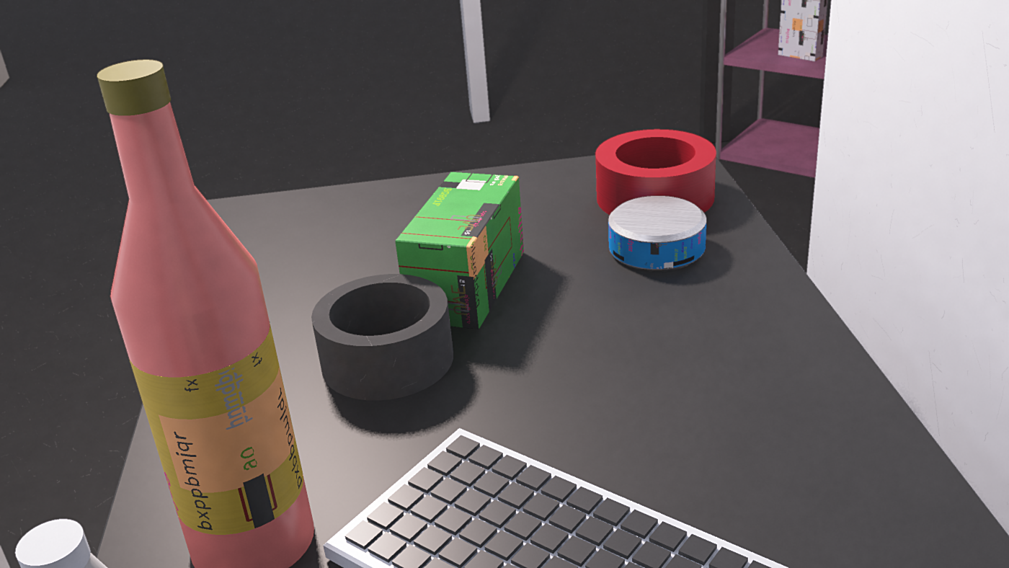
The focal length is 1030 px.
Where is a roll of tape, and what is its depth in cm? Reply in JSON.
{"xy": [388, 355], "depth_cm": 73.6}
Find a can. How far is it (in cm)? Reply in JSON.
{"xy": [657, 233], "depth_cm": 87.2}
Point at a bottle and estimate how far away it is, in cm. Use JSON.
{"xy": [201, 346], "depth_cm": 52.5}
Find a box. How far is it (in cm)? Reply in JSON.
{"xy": [466, 242], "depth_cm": 79.5}
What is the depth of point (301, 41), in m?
3.69
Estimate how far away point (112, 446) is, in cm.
173.1
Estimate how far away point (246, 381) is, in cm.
54.8
